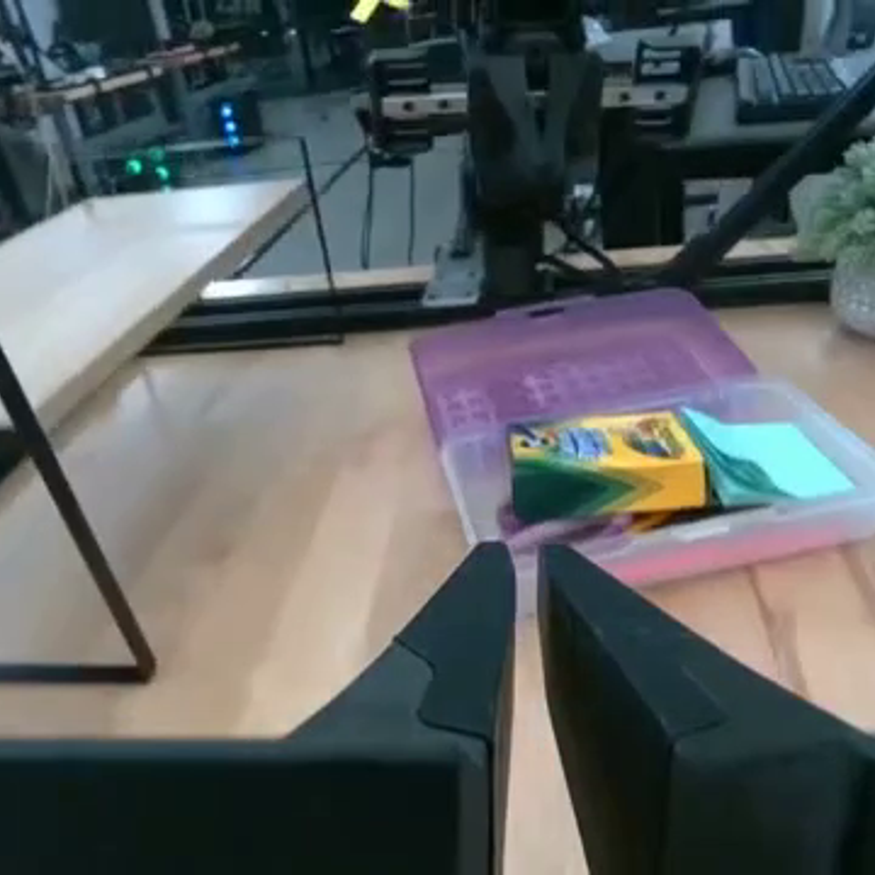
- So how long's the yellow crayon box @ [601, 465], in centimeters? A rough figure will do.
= 10
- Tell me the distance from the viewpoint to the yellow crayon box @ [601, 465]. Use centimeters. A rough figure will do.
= 40
